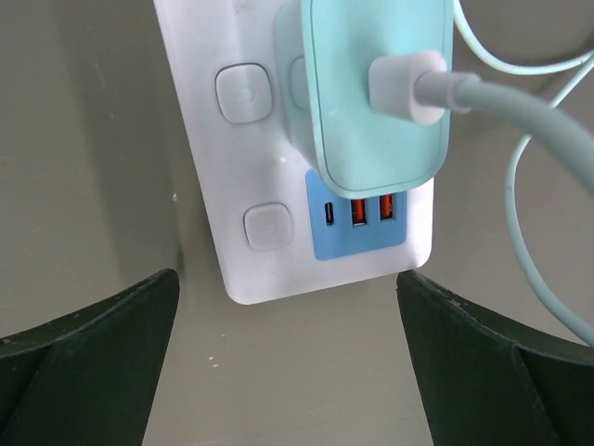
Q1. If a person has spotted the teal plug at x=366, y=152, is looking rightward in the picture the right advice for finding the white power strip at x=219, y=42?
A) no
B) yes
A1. A)

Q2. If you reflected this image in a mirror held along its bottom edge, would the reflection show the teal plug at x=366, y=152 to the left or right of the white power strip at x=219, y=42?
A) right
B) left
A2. A)

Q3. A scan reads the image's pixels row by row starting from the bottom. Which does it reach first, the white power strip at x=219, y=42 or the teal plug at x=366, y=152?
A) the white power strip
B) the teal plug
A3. B)

